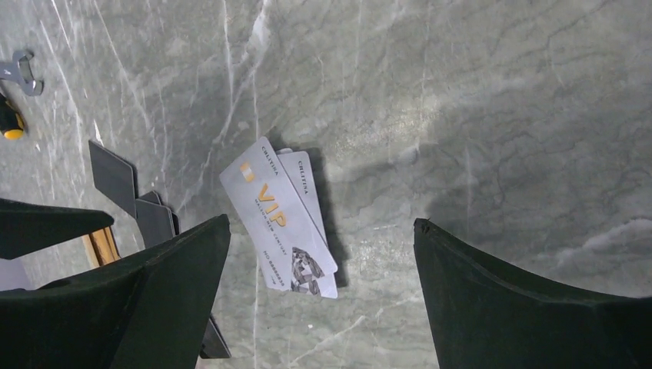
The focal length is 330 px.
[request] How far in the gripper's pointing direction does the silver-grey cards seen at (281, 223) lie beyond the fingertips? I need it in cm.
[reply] 2.7
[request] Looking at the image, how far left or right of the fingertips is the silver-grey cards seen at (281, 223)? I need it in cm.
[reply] left: 2.5
